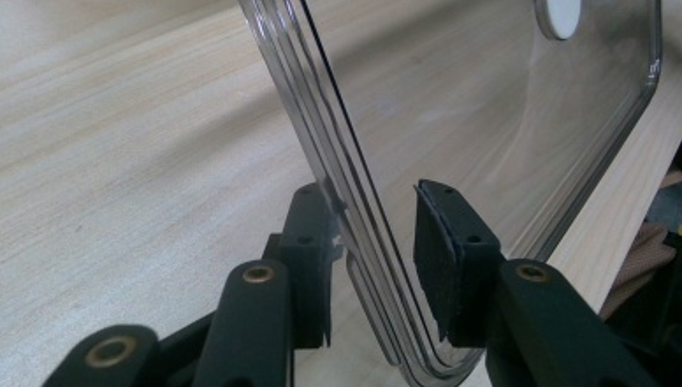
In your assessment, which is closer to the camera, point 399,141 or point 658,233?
point 399,141

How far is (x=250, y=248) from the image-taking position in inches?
5.56

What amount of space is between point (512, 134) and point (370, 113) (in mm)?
88

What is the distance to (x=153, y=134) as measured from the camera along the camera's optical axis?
14.6 centimetres

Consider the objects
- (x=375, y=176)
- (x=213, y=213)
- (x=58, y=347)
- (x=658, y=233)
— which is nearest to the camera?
(x=58, y=347)

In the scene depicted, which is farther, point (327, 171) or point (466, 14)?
point (466, 14)

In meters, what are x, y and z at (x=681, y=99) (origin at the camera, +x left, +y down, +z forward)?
(-0.266, -0.074, 0.297)

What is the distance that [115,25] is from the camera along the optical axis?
0.519 feet

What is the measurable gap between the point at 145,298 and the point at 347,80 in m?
0.130

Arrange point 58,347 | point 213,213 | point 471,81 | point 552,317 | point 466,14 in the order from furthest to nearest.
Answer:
point 466,14 → point 471,81 → point 213,213 → point 58,347 → point 552,317

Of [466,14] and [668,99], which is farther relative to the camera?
[668,99]

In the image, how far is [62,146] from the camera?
0.133m

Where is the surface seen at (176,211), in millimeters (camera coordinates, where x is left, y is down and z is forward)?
(60, 7, 138)

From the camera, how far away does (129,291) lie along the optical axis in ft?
0.404

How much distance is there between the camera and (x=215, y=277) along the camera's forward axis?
134 mm

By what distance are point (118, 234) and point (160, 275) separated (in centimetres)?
2.0

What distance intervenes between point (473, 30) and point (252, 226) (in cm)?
19.0

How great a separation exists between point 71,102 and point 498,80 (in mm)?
218

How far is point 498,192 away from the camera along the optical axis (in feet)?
0.641

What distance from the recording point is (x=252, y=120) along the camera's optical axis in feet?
0.533

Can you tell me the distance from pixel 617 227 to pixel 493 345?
18.8 cm

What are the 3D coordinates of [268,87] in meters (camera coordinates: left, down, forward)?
(0.033, -0.048, 0.172)

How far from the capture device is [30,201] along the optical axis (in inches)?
4.86
